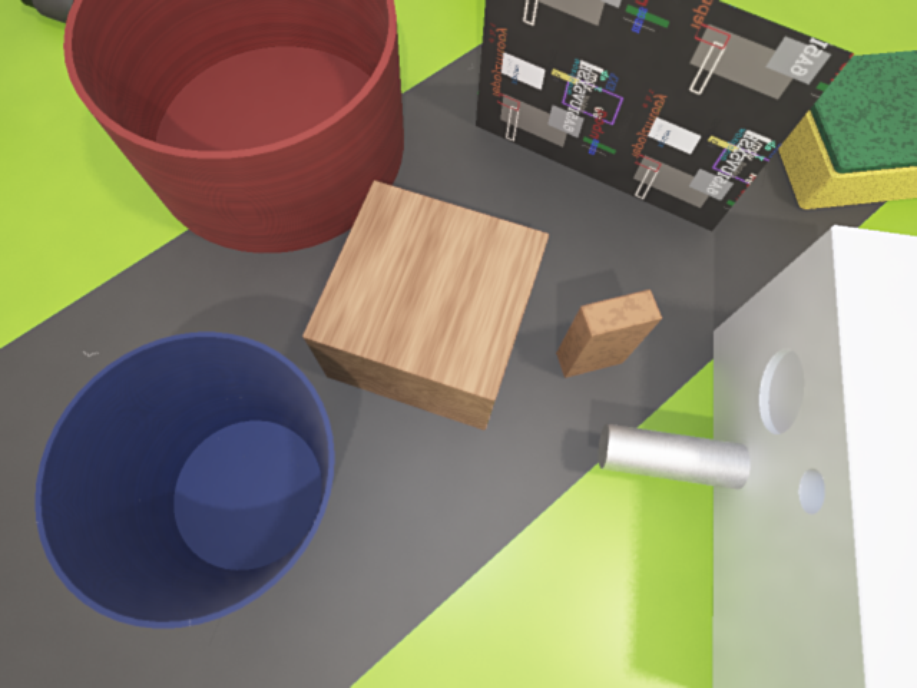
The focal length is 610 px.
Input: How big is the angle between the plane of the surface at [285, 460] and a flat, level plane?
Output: 0 deg
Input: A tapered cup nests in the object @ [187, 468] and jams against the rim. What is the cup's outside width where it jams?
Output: 8.8 cm
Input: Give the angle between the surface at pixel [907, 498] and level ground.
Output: 0 deg
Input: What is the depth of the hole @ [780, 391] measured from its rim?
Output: 0.3 cm
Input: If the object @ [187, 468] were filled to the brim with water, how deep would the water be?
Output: 6.4 cm
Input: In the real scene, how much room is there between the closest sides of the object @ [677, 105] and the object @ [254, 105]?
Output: 3.7 cm
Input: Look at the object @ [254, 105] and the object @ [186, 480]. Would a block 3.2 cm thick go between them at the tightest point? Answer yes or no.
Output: yes
